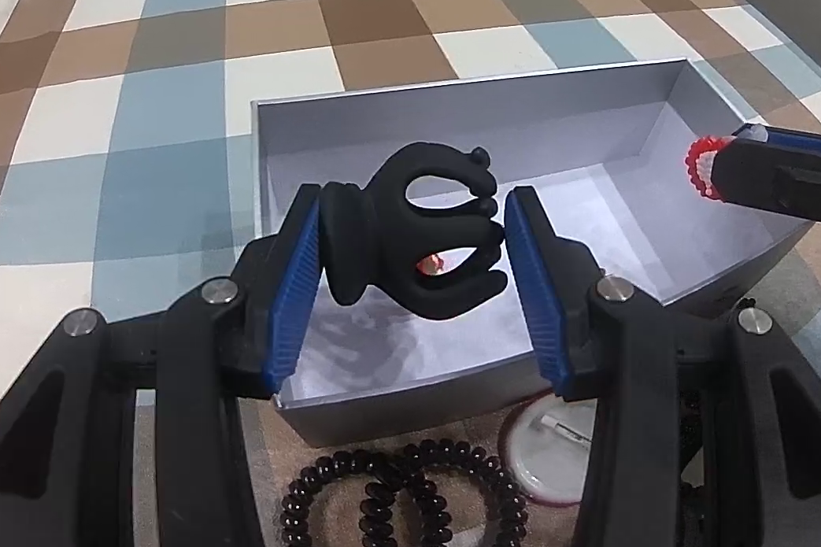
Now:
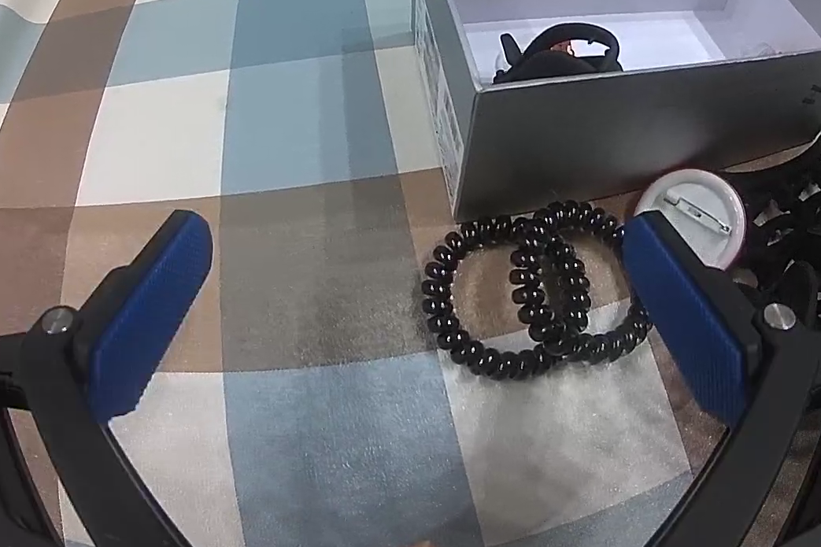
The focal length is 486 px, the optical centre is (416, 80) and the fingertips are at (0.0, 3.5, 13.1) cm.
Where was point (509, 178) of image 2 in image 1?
[362, 420]
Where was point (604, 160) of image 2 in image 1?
[477, 389]
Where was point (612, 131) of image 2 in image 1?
[481, 377]
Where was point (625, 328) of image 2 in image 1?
out of view
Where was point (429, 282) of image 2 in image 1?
[286, 515]
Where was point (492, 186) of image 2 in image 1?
[345, 426]
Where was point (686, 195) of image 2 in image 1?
[563, 418]
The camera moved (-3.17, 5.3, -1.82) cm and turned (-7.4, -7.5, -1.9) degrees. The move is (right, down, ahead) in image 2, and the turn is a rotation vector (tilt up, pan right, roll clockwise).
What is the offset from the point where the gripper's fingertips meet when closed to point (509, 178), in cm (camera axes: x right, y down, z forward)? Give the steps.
Same point in image 1: (362, 420)
Lens distortion: too large to triangulate
Depth by eye ≈ 13.5 cm
Right of the camera = (x - centre x) · depth / focal length = (509 - 416) · 13.5 / 486 = 2.6 cm
Down from the camera = (y - centre y) · depth / focal length = (178 - 80) · 13.5 / 486 = 2.7 cm
From the fingertips = (right, down, depth) - fingertips = (2.6, 2.7, 13.5) - (0.0, 3.5, 13.1) = (2.6, -0.8, 0.4) cm
Between the fingers? maybe
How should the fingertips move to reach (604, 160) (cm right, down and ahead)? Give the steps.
Same point in image 1: (477, 389)
Lens distortion: too large to triangulate
Depth by eye ≈ 13.8 cm
Right of the camera ≈ 5.7 cm
Down from the camera ≈ 2.4 cm
From the fingertips = (right, down, depth) - fingertips = (5.7, 2.4, 13.8) - (0.0, 3.5, 13.1) = (5.7, -1.1, 0.7) cm
Between the fingers? no
